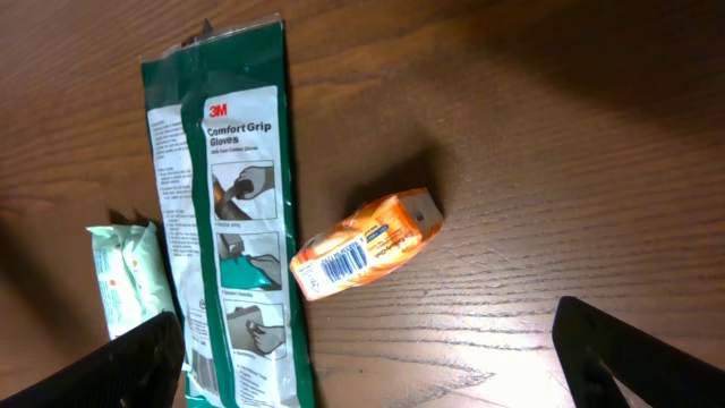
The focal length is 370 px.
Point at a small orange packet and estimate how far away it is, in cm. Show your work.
Location: (370, 243)
Endpoints: (351, 217), (385, 275)
Size in the image = sqrt((385 - 351)^2 + (275 - 217)^2) = 67 px
True size ≈ 3.2 cm
Depth = focal length * true size / size in the image = 370 * 3.2 / 67 = 17.7 cm
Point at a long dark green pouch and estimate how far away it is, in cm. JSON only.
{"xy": [215, 79], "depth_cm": 25.2}
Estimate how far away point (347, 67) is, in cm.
22.2
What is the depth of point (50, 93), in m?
0.349
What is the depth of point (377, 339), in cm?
23.8
